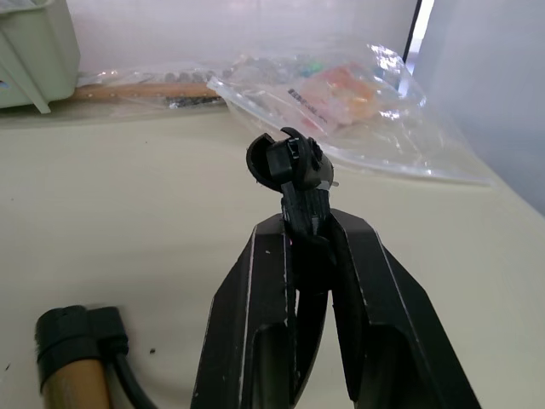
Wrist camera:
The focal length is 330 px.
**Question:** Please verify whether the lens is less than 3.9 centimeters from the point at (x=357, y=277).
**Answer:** no

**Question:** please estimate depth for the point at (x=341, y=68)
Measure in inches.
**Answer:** 21.9 inches

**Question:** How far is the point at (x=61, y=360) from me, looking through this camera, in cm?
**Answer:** 16.5 centimeters

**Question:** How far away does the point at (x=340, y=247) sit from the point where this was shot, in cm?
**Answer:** 7.7 centimeters

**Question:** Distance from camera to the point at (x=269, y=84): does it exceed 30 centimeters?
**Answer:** yes

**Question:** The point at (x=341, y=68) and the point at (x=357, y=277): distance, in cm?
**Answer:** 55.3 centimeters

